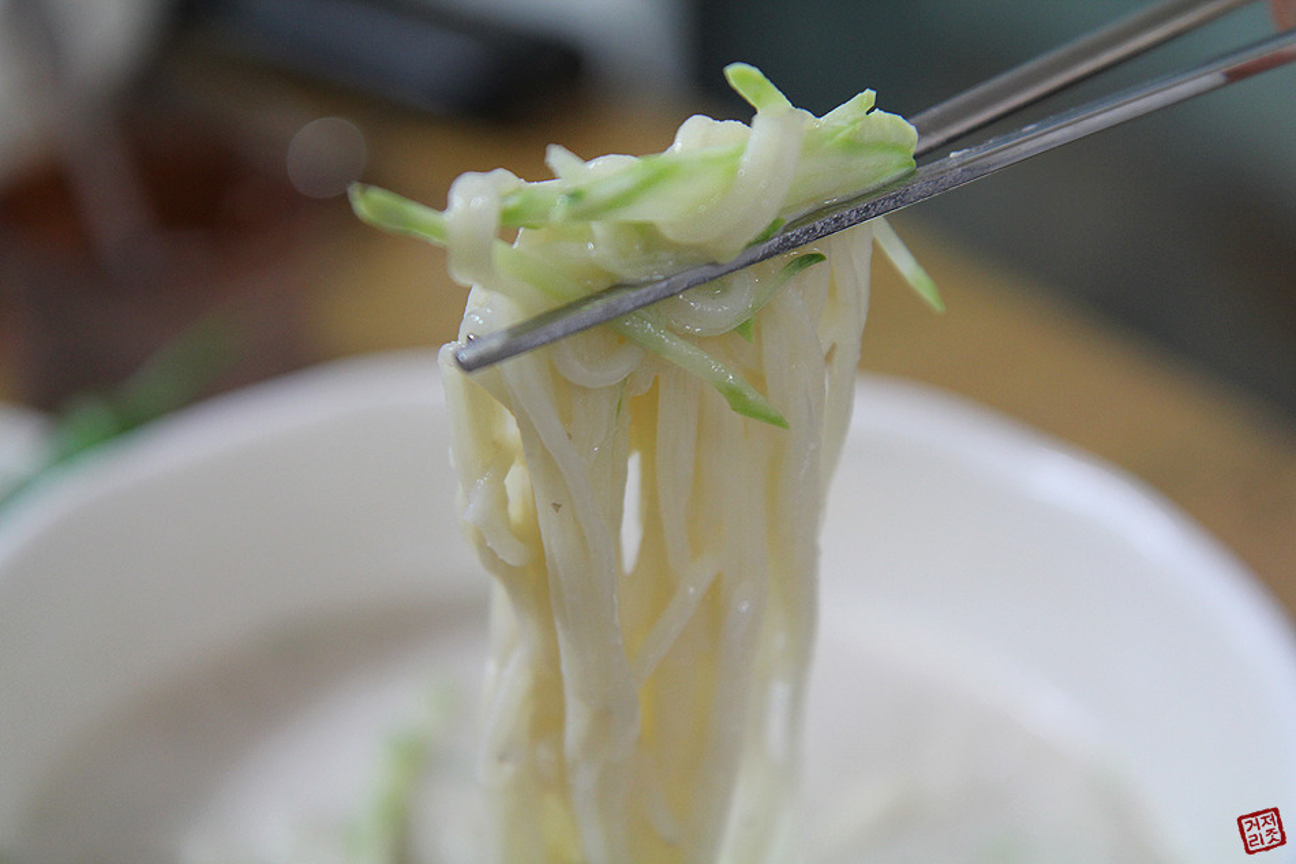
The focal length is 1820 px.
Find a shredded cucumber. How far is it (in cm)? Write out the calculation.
Location: (666, 214)
Edges: (363, 219), (911, 169)
Apparent size = √((911 − 363)² + (219 − 169)²) = 550 px
Physical size ≈ 6.3 cm
Depth = focal length × physical size ÷ apparent size = 1820 × 6.3 ÷ 550 = 20.8 cm
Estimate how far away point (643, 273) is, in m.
0.210
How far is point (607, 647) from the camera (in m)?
0.234
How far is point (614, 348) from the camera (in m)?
0.216
